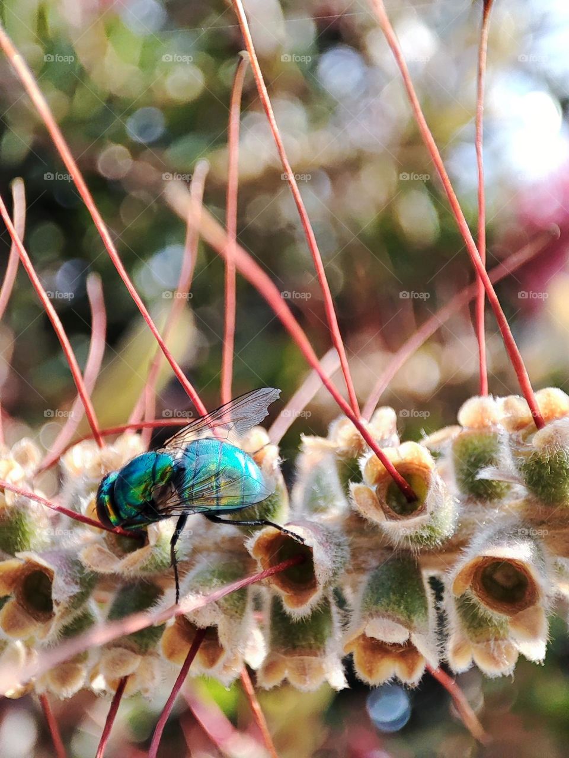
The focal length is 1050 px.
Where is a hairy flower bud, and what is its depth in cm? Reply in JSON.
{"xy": [392, 625], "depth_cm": 5.4}
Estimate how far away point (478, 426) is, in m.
0.057
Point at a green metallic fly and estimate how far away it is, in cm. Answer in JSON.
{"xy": [192, 475], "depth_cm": 6.2}
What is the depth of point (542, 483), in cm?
5.4
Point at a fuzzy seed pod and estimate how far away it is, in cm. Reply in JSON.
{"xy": [214, 619], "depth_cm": 5.5}
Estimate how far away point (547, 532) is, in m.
0.055
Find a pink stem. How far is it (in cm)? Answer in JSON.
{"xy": [233, 230], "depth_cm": 6.9}
